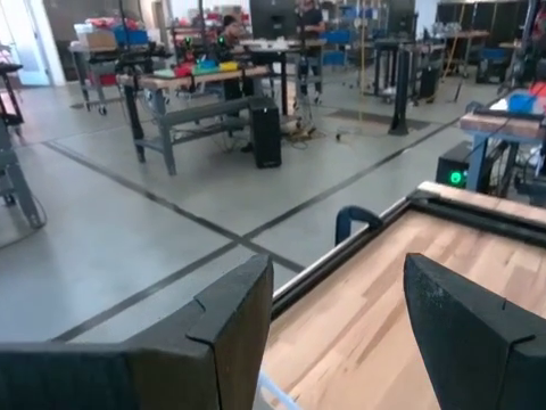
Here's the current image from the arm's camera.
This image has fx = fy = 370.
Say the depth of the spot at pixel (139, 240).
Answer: 258.0 centimeters.
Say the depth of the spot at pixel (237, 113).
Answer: 401.2 centimeters.
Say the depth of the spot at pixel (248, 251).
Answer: 235.8 centimeters.
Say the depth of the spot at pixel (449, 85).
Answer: 622.7 centimeters.
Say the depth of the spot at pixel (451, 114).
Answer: 516.5 centimeters.
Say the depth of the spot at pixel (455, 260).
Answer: 63.8 centimeters.
